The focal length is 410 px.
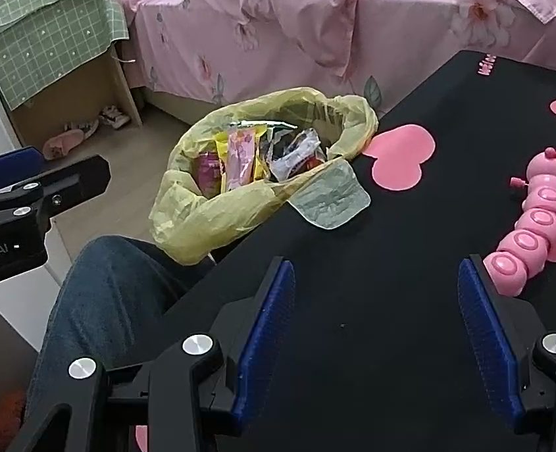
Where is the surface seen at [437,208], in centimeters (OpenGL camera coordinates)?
(11.8, 1.1, -28.7)

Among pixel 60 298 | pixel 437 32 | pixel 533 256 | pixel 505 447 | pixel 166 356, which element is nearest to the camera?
pixel 166 356

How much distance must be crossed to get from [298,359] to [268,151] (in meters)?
0.251

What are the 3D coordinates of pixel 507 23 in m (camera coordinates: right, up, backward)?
(0.301, 0.271, -0.433)

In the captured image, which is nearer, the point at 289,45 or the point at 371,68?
the point at 371,68

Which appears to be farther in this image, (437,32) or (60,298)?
(437,32)

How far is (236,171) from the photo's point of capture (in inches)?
16.73

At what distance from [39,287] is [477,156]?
712mm

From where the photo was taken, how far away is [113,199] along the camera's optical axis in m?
1.435

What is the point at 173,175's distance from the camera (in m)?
0.426

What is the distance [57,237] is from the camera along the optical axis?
4.050 feet

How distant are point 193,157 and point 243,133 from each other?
2.81 inches

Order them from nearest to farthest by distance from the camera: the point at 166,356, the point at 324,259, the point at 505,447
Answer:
the point at 166,356
the point at 505,447
the point at 324,259

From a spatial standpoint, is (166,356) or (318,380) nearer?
(166,356)

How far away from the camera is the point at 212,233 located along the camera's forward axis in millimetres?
350

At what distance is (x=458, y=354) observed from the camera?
0.207m

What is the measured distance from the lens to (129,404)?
0.076 meters

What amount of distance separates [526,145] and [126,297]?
0.419m

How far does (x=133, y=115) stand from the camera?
71.24 inches

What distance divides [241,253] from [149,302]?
17.3cm

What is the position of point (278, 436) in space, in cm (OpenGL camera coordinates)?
(-0.6, -11.4, -20.2)

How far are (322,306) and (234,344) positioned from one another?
17.1 centimetres

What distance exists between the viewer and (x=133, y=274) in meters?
0.427
